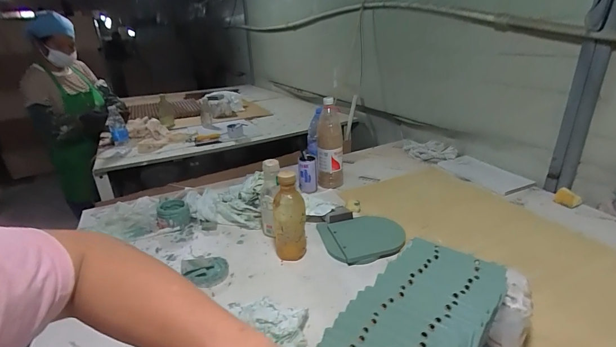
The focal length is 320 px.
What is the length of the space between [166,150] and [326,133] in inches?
34.26

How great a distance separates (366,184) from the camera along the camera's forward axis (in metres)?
1.20

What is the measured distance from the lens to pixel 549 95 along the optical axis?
105.0 cm

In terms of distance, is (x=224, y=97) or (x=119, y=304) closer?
(x=119, y=304)

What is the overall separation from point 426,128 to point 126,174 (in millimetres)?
1484

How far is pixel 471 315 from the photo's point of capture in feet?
1.42

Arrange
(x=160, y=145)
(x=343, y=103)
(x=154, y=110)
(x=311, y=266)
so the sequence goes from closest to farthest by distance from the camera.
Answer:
(x=311, y=266) → (x=160, y=145) → (x=343, y=103) → (x=154, y=110)

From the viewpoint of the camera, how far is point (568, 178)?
1014 millimetres

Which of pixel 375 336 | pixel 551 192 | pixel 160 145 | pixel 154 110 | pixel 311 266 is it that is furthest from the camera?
pixel 154 110

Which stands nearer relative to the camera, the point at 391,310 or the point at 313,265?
the point at 391,310

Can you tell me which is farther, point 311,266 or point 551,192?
point 551,192

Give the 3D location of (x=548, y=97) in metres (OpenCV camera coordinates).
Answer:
(0.782, -0.248, 1.049)

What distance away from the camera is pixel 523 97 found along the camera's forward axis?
1.12 meters

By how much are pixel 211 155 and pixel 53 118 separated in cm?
77.5

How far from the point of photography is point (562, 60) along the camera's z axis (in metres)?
0.96

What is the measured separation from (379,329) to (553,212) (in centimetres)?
83.8

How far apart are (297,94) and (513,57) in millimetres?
1819

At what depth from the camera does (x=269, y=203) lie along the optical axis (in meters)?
0.81

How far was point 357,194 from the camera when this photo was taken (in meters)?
1.14

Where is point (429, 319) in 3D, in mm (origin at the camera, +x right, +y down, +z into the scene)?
(160, 192, 423)

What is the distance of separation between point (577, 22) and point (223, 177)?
3.956 feet

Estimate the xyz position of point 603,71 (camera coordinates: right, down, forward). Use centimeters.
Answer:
(82.8, -28.7, 90.4)

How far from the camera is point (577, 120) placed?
990 millimetres
